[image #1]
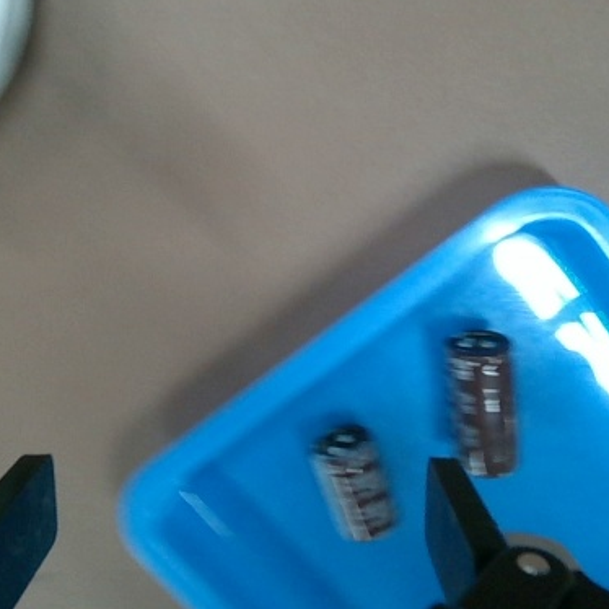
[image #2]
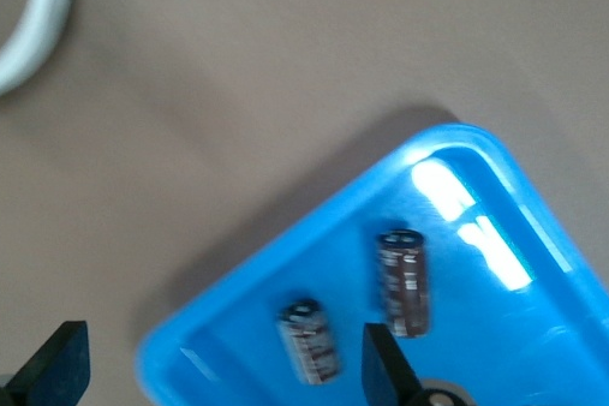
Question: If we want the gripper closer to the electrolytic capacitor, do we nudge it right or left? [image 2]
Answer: Right

